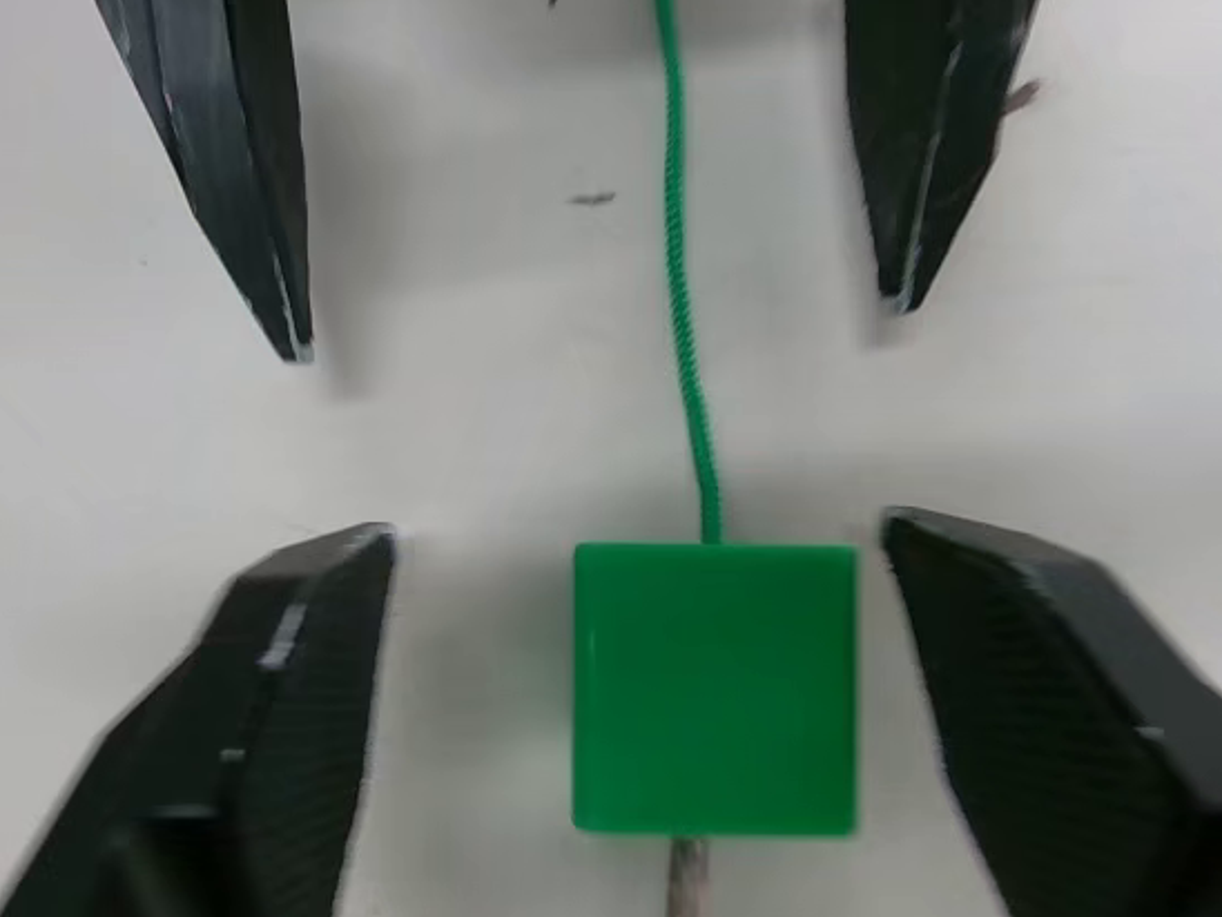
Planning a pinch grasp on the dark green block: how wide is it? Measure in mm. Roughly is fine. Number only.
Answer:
29
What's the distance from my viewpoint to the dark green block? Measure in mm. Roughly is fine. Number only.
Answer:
90
